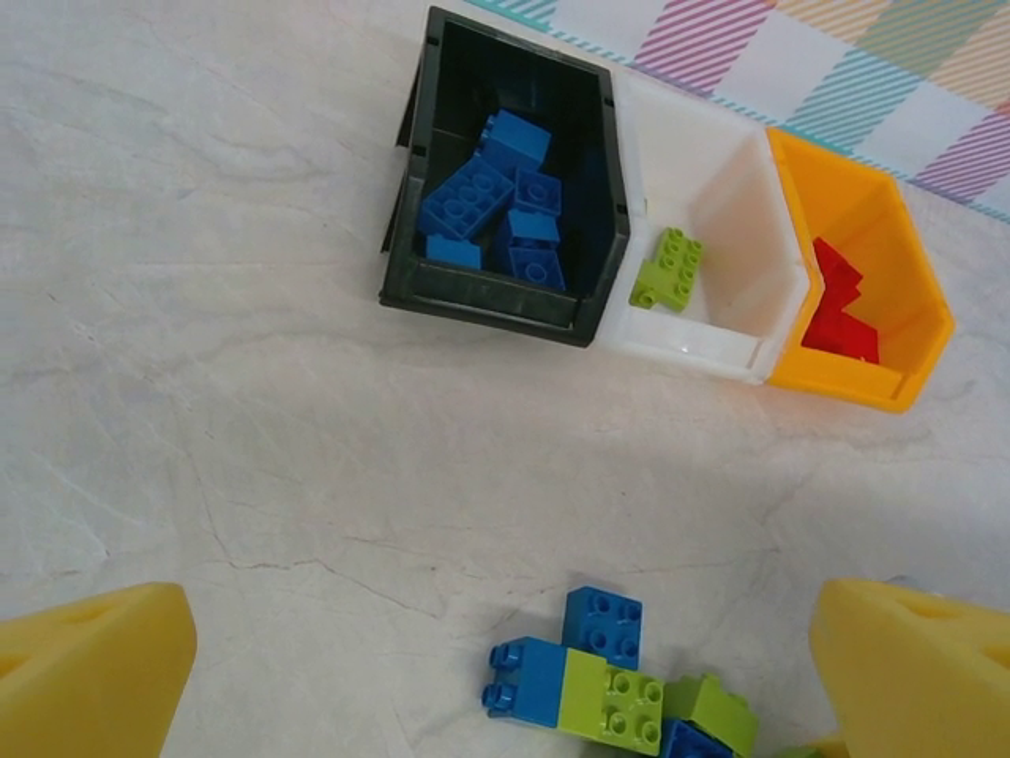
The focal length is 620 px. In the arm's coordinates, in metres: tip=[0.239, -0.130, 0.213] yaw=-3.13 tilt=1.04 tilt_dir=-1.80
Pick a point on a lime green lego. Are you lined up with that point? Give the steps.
Lime green lego: at (611, 706)
Where the gripper would land if lowered vertically: (317, 701)
Offset right in the image ≈ 0.122 m
Offset up in the image ≈ -0.001 m
Image right, in the arm's axes = (cos(yaw), sin(yaw)) = (cos(-3.13), sin(-3.13)) = (-1.000, -0.012)
Image up, in the arm's axes = (-sin(yaw), cos(yaw)) = (0.012, -1.000)
Move = offset right * image right + offset up * image up = 0.122 * (-1.000, -0.012) + (-0.001) * (0.012, -1.000) = (-0.122, 0.000) m
Goal = tip + move = (0.239, -0.130) + (-0.122, 0.000) = (0.117, -0.130) m
Length of the move = sqrt((-0.122)^2 + 0.000^2) = 0.122 m
Lined up (within 0.02 m)? 0.122 >= 0.02, so no
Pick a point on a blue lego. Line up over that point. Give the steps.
Blue lego: at (602, 624)
Where the gripper would land if lowered vertically: (317, 701)
Offset right in the image ≈ 0.121 m
Offset up in the image ≈ 0.033 m
Image right, in the arm's axes = (cos(yaw), sin(yaw)) = (cos(-3.13), sin(-3.13)) = (-1.000, -0.012)
Image up, in the arm's axes = (-sin(yaw), cos(yaw)) = (0.012, -1.000)
Move = offset right * image right + offset up * image up = 0.121 * (-1.000, -0.012) + 0.033 * (0.012, -1.000) = (-0.121, -0.034) m
Goal = tip + move = (0.239, -0.130) + (-0.121, -0.034) = (0.118, -0.164) m
Length of the move = sqrt((-0.121)^2 + (-0.034)^2) = 0.126 m
Already lined up (within 0.02 m)? 0.126 >= 0.02, so no
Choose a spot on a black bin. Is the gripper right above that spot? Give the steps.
Black bin: at (478, 70)
Where the gripper would land if lowered vertically: (317, 701)
Offset right in the image ≈ 0.041 m
Offset up in the image ≈ 0.348 m
Image right, in the arm's axes = (cos(yaw), sin(yaw)) = (cos(-3.13), sin(-3.13)) = (-1.000, -0.012)
Image up, in the arm's axes = (-sin(yaw), cos(yaw)) = (0.012, -1.000)
Move = offset right * image right + offset up * image up = 0.041 * (-1.000, -0.012) + 0.348 * (0.012, -1.000) = (-0.037, -0.348) m
Goal = tip + move = (0.239, -0.130) + (-0.037, -0.348) = (0.202, -0.478) m
Length of the move = sqrt((-0.037)^2 + (-0.348)^2) = 0.350 m
Lined up (within 0.02 m)? 0.350 >= 0.02, so no
